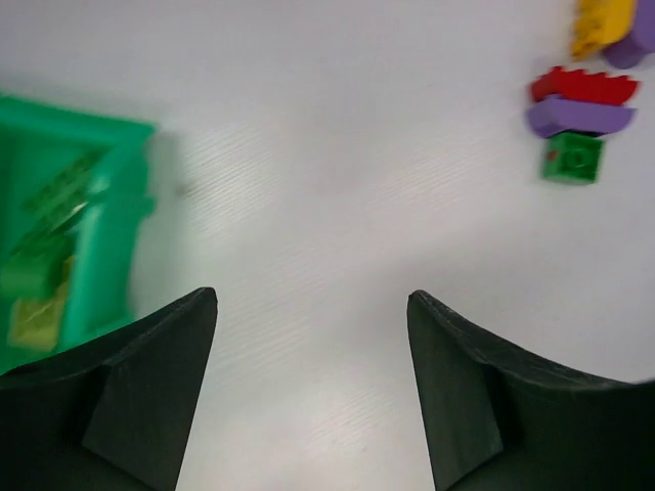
- Say the depth of the bright green four-compartment tray at <76, 202>. In inches, please. No need to be exact. Answer in a sentence.
- It's roughly 11 inches from the lens.
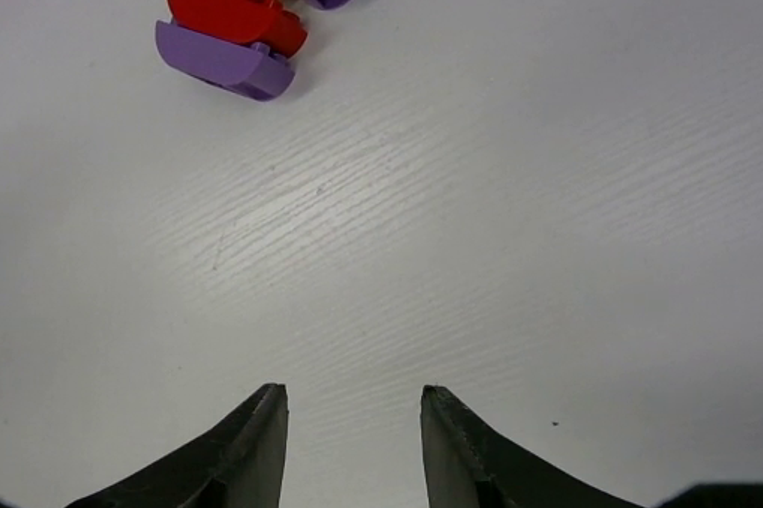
- Say the depth of the purple lego at <248, 71>. In inches, please. No need to be exact. Answer in a sentence.
- It's roughly 10 inches from the lens.
